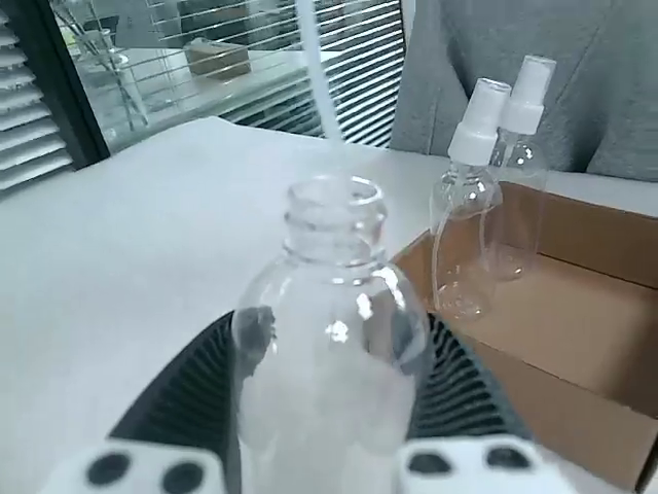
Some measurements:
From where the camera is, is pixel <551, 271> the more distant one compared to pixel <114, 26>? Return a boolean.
False
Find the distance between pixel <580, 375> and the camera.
Roughly 26.7 cm.
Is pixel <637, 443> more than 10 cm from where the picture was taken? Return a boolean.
True
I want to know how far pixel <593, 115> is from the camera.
Roughly 42.8 cm.
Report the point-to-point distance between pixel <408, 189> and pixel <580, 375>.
Roughly 25.9 cm.
